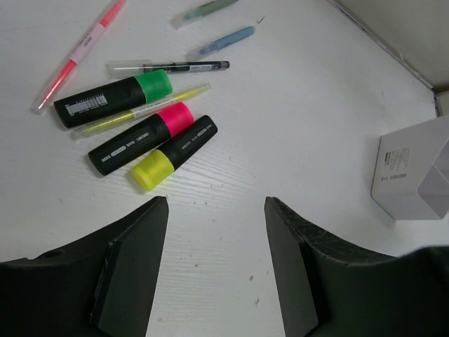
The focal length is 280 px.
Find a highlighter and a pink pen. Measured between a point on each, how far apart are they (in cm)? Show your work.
Highlighter: pixel (165, 159), depth ≈ 25.5 cm
Pink pen: pixel (43, 102), depth ≈ 22.1 cm
Offset across the image ≈ 10.4 cm
Depth offset = 25.5 − 22.1 = 3.4 cm
Straight-line distance = √(offset across the image² + depth offset²) = √(10.4² + 3.4²) = 10.9 cm
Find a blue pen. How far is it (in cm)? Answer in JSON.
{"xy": [214, 47], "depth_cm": 32.2}
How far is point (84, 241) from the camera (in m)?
0.09
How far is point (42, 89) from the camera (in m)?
0.22
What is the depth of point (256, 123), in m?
0.35
